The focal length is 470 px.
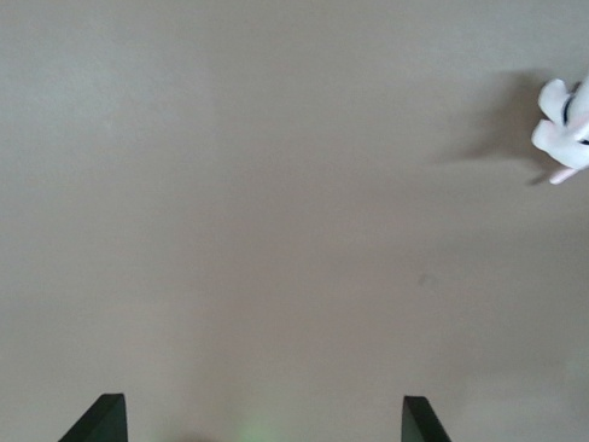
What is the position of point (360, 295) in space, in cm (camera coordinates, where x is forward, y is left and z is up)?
(70.0, -9.9, -11.2)

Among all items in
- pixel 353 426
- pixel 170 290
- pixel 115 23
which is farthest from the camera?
pixel 353 426

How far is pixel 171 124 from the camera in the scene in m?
0.636

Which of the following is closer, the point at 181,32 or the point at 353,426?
the point at 181,32

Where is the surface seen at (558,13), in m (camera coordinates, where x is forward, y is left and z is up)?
(0.636, -0.352, 0.276)

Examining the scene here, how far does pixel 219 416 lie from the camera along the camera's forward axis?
2.387ft

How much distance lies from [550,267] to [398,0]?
1.472ft

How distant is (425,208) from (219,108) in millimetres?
322

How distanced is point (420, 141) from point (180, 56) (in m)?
0.343

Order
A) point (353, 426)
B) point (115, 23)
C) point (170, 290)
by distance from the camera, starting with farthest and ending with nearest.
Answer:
point (353, 426) → point (170, 290) → point (115, 23)

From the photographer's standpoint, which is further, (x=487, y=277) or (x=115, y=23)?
(x=487, y=277)

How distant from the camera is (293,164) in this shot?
0.656 meters

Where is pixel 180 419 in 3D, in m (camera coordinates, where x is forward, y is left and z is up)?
(0.725, 0.182, -0.316)

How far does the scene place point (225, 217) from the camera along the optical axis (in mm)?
665

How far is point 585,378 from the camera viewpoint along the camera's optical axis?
754 millimetres

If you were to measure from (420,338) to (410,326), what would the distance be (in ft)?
0.088

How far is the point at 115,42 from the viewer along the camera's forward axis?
0.611m

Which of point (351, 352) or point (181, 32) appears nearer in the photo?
point (181, 32)

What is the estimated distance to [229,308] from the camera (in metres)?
0.692

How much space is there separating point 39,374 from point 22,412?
0.073 metres

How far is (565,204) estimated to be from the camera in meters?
0.691

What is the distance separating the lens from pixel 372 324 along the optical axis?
2.333ft

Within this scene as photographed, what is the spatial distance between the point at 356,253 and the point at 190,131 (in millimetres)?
291
